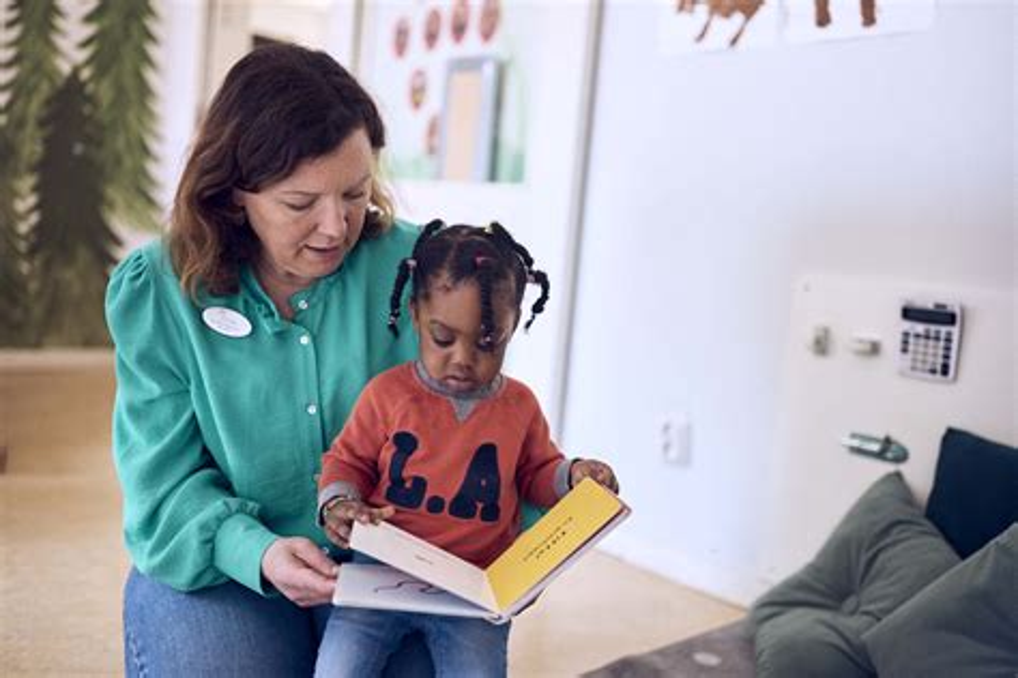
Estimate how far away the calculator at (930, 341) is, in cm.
198.1
